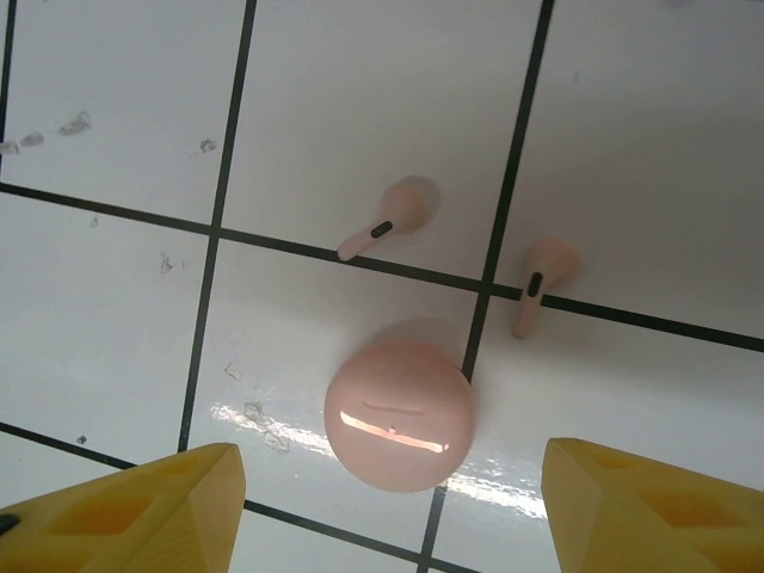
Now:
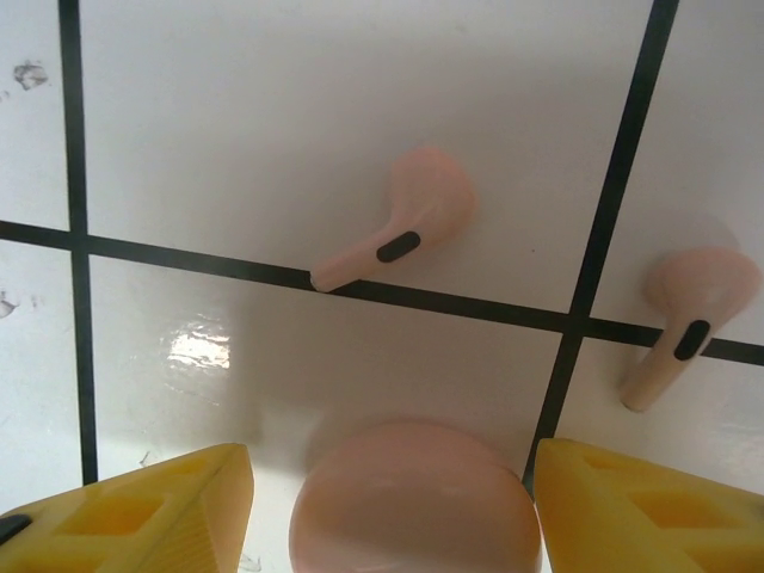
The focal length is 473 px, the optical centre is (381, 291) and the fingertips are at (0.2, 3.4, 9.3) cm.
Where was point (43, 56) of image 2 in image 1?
[216, 136]
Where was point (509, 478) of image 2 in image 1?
[455, 370]
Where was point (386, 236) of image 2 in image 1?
[375, 224]
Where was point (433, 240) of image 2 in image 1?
[401, 228]
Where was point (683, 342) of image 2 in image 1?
[530, 286]
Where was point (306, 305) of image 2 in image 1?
[335, 270]
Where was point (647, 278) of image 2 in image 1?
[523, 260]
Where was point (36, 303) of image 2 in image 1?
[184, 266]
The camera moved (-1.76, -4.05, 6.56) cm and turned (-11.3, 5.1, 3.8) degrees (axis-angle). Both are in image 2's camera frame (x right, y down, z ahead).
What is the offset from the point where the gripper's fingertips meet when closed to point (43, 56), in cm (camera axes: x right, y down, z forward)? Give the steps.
In image 1: (216, 136)
Lens distortion: small
With the camera's turn undone = (216, 136) rotated by (11.3, -5.1, -3.8) degrees = (135, 30)
Disparity in x = 135 − 43 = 92 px
Pixels from centre = 135 − 381 = -246 px
Depth = (focal length × move right − pixels from centre × move ahead) / disparity = (473 × (-1.76) − (-246) × 6.56) / 92 = (-832.48 − (-1613.76)) / 92 = 781.28 / 92 = 8.5 cm
Right of the camera = (x − centre x) × depth / focal length = (43 − 381) × 8.5 / 473 = -6.1 cm
Down from the camera = (y − centre y) × depth / focal length = (56 − 291) × 8.5 / 473 = -4.2 cm
Offset = (right, down, depth) − fingertips = (-6.1, -4.2, 8.5) − (0.2, 3.4, 9.3) = (-6.3, -7.6, -0.8) cm
Is that point where the fingertips would close? no
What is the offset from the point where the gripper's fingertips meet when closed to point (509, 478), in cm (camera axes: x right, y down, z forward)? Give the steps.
In image 1: (455, 370)
Lens distortion: small
With the camera's turn undone = (455, 370) rotated by (11.3, -5.1, -3.8) degrees = (413, 272)
Disparity in y = 272 − 478 = -206 px
Pixels from centre = 272 − 291 = -19 px
Depth = (focal length × move down − pixels from centre × move ahead) / disparity = (473 × (-4.05) − (-19) × 6.56) / (-206) = (-1915.65 − (-124.64)) / (-206) = -1791.01 / (-206) = 8.7 cm
Right of the camera = (x − centre x) × depth / focal length = (509 − 381) × 8.7 / 473 = 2.4 cm
Down from the camera = (y − centre y) × depth / focal length = (478 − 291) × 8.7 / 473 = 3.4 cm
Offset = (right, down, depth) − fingertips = (2.4, 3.4, 8.7) − (0.2, 3.4, 9.3) = (2.2, 0.0, -0.6) cm
Is that point where the fingertips would close? maybe
